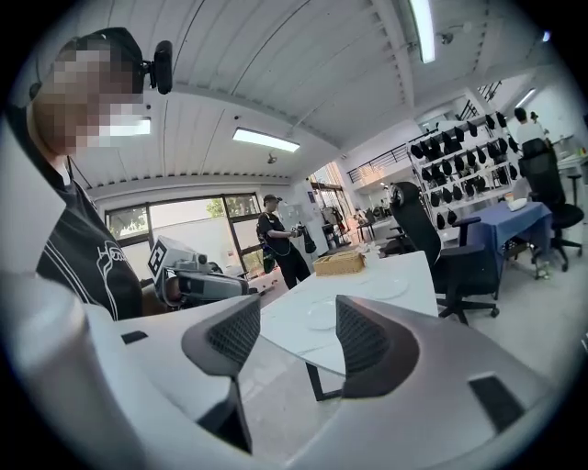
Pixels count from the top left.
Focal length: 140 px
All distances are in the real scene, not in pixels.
Prompt: How far does point (403, 283) sit from point (235, 203)? Use a full sentence.
Response: The distance of point (235, 203) from point (403, 283) is about 373 centimetres.

Prompt: How far back from the lens is point (251, 303)? Use a full sentence.
Response: The z-distance from the camera to point (251, 303) is 10 centimetres.

Prompt: Which is closest to the camera between point (345, 144) and point (191, 189)? Use a full sentence.
Response: Between point (191, 189) and point (345, 144), the nearer to the camera turns out to be point (191, 189).

Prompt: the depth at point (259, 204)? Use a full sentence.
Response: The camera's distance to point (259, 204) comes out to 377 centimetres.

Prompt: Which is closer to where the photo was taken from, point (410, 224) or point (403, 283)? Use a full sentence.
Response: Comparing point (410, 224) with point (403, 283), the nearer to the camera is point (403, 283).

Prompt: Point (235, 203): less than 200 centimetres from camera? True or false?
Response: False

Prompt: Tell me how far it is between point (259, 204) and point (251, 303). Use a full sentence.
Response: The direct distance between point (259, 204) and point (251, 303) works out to 389 centimetres.

